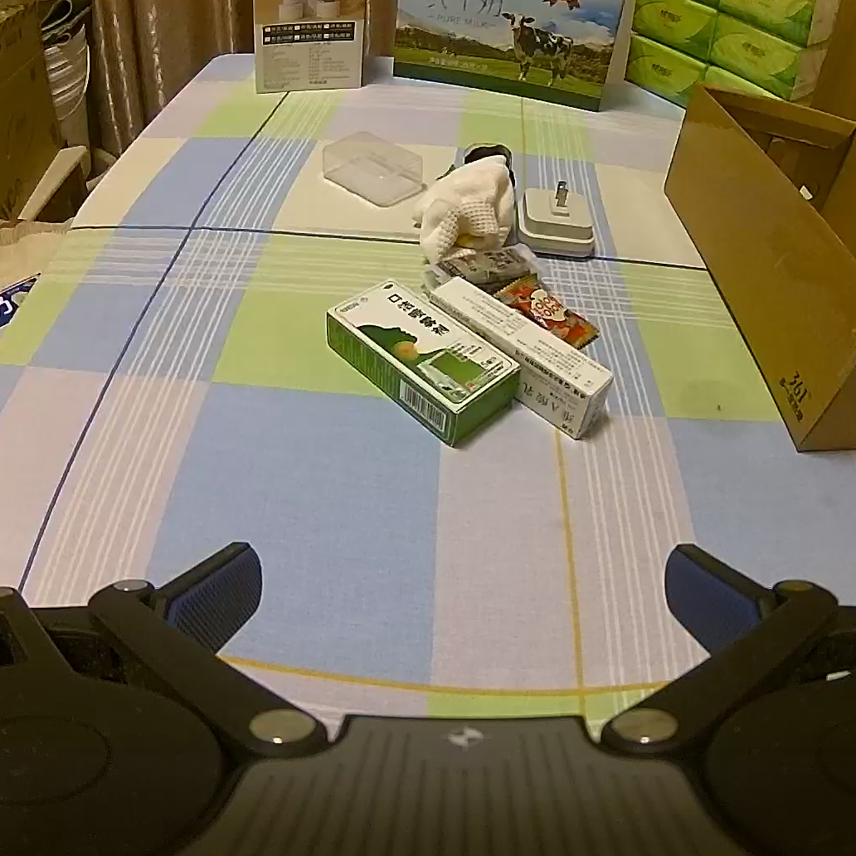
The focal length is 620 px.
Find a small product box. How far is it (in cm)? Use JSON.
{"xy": [312, 13], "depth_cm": 60.7}
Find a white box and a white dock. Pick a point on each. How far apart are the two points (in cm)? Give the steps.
White box: at (527, 357), depth ≈ 36.5 cm
White dock: at (558, 221), depth ≈ 48.9 cm
Difference across the image ≈ 12.7 cm
Depth difference = 48.9 - 36.5 = 12.4 cm
Distance = √(difference across the image² + depth difference²) = √(12.7² + 12.4²) = 17.7 cm
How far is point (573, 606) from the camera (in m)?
0.30
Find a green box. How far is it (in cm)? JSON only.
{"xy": [424, 362], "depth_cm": 36.2}
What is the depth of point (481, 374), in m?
0.36
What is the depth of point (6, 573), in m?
0.27
